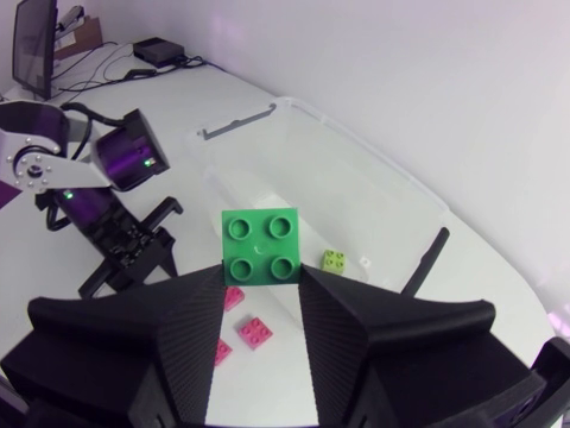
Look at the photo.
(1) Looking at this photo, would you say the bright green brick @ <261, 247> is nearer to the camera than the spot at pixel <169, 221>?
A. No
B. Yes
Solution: B
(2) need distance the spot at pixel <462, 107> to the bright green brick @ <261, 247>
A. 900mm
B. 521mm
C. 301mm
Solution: B
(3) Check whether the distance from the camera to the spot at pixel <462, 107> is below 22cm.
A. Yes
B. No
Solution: B
